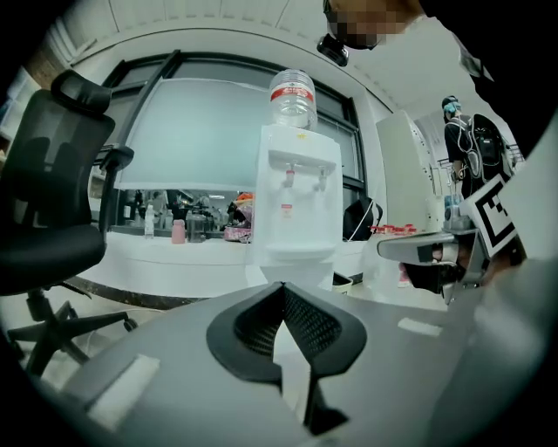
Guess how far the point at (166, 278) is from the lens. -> 53.9 cm.
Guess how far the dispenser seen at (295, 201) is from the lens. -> 41.8 cm.
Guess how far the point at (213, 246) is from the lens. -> 64.7 cm.
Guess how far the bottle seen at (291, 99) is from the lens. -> 43.9 cm.
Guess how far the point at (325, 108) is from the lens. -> 145.5 cm.
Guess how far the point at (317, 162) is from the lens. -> 41.9 cm.
